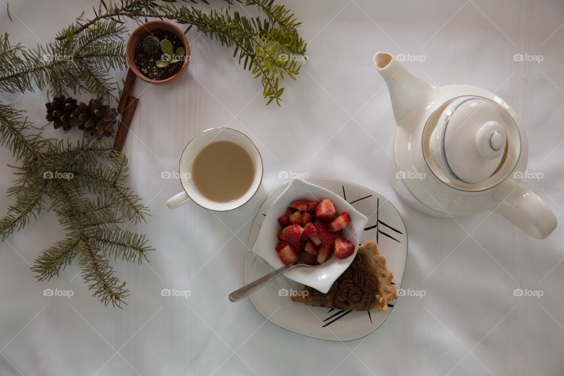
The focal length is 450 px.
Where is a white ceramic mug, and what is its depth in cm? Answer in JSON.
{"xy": [190, 160], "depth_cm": 49.8}
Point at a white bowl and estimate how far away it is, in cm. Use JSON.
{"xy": [274, 228], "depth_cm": 49.3}
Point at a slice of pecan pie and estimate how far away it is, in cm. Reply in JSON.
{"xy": [356, 285], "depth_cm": 49.9}
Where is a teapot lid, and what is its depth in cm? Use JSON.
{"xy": [472, 139], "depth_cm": 39.2}
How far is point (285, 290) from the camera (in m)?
0.511
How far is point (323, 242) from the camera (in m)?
0.484
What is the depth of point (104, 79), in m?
0.528
